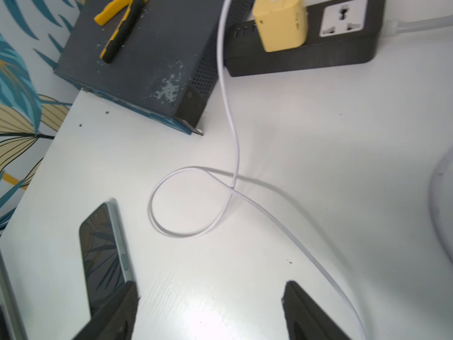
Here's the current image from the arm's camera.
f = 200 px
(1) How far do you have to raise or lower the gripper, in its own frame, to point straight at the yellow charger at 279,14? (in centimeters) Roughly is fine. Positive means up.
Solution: 13
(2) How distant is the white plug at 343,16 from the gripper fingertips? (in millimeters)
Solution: 250
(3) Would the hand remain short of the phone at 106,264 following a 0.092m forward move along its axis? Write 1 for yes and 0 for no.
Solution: 1
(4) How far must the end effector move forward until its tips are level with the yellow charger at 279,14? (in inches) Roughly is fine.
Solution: 6
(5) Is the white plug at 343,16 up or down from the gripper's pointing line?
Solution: up
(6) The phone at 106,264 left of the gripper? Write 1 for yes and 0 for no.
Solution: 1
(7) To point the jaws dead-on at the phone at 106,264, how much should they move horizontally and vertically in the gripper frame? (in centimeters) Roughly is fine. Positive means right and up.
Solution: [-14, -13]
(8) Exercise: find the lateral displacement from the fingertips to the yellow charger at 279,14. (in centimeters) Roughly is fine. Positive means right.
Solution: 6
